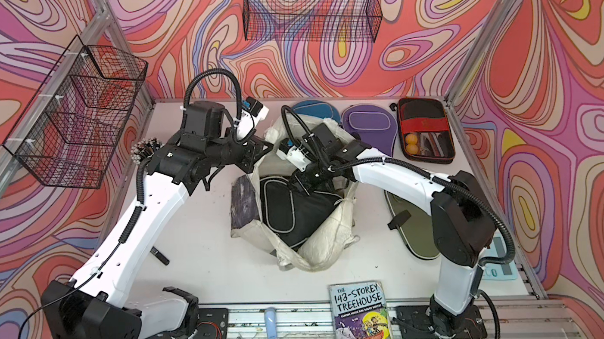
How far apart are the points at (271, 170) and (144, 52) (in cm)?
60.8
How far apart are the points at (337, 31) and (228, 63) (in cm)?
39.9
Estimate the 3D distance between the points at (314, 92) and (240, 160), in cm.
68.0
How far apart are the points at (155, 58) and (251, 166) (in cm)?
69.3
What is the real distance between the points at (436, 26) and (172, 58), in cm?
89.9
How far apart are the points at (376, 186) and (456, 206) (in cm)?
15.3
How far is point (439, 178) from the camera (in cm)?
51.8
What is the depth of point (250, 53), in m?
1.10
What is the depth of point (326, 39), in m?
1.08
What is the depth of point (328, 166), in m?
0.66
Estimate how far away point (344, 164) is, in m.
0.64
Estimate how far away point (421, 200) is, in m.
0.52
